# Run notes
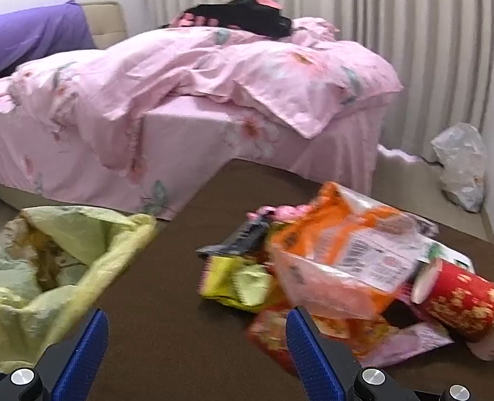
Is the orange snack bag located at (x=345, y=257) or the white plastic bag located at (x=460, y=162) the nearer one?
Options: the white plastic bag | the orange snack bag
the orange snack bag
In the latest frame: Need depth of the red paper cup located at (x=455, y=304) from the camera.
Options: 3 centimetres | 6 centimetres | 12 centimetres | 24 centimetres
24 centimetres
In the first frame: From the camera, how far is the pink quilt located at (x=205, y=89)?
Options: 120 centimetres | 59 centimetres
59 centimetres
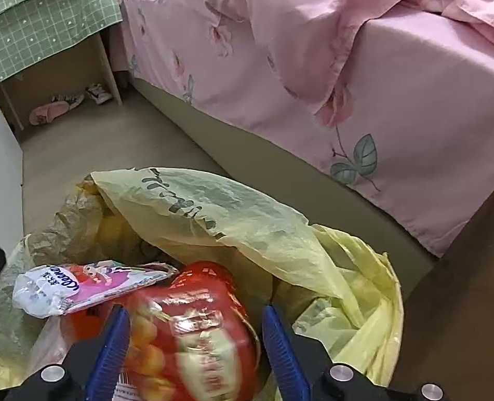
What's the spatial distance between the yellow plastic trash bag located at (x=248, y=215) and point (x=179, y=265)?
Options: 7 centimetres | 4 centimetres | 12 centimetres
7 centimetres
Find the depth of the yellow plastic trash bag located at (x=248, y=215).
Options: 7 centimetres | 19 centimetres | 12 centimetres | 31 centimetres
19 centimetres
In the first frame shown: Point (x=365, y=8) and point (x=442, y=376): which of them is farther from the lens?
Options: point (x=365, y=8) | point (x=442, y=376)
point (x=365, y=8)
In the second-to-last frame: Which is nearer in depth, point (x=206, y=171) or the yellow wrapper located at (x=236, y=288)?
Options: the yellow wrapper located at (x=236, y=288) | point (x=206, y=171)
the yellow wrapper located at (x=236, y=288)
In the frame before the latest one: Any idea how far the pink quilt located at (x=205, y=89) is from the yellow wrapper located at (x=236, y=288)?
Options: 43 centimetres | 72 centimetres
43 centimetres
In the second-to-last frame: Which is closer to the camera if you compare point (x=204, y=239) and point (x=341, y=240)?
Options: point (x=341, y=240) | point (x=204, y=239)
point (x=341, y=240)
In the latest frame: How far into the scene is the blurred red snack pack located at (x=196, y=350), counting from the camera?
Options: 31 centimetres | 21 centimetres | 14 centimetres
14 centimetres
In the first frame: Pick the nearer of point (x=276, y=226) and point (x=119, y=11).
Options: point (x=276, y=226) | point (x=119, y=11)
point (x=276, y=226)
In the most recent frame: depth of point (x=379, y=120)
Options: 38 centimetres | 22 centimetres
38 centimetres
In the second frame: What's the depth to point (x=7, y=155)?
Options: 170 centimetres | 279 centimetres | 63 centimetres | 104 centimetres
104 centimetres
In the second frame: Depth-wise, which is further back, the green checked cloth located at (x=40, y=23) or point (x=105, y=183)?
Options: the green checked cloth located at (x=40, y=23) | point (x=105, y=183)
the green checked cloth located at (x=40, y=23)
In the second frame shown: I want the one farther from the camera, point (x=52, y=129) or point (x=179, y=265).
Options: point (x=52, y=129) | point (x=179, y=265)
point (x=52, y=129)
